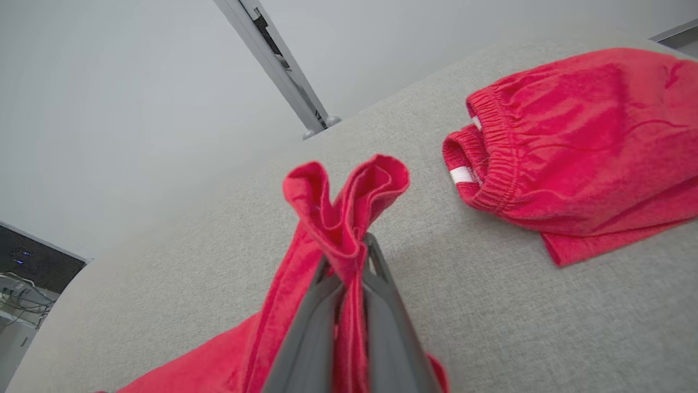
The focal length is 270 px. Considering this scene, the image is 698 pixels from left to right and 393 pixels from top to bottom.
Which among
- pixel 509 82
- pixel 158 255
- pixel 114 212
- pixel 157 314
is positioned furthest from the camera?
pixel 114 212

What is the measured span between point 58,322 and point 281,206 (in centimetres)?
48.4

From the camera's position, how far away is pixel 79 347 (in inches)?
13.57

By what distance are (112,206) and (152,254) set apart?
546 millimetres

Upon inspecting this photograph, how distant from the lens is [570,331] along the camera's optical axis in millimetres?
130

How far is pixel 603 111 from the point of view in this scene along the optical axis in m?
0.152

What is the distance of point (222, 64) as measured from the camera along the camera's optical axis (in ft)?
1.764

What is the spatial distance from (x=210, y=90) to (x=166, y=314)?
1.529 ft

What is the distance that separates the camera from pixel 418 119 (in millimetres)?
289

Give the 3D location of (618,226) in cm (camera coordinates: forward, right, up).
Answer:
(13.9, 14.7, -1.6)

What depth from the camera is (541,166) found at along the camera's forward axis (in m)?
0.147

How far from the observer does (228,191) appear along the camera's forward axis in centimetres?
40.3

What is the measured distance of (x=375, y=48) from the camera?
55.6 cm

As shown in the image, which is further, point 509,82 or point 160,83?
point 160,83

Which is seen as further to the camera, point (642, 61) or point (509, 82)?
point (509, 82)

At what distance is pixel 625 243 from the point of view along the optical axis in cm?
13.8

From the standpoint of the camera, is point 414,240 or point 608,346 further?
point 414,240

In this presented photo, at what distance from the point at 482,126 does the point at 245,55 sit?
0.515 m

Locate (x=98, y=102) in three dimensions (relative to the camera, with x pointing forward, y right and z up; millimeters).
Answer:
(557, -534, 202)

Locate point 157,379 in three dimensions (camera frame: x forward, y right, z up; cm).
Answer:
(22.0, -16.0, -15.4)

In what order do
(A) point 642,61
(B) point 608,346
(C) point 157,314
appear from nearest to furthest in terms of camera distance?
(B) point 608,346, (A) point 642,61, (C) point 157,314

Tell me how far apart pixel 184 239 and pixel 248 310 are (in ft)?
0.645

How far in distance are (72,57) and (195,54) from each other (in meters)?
0.232
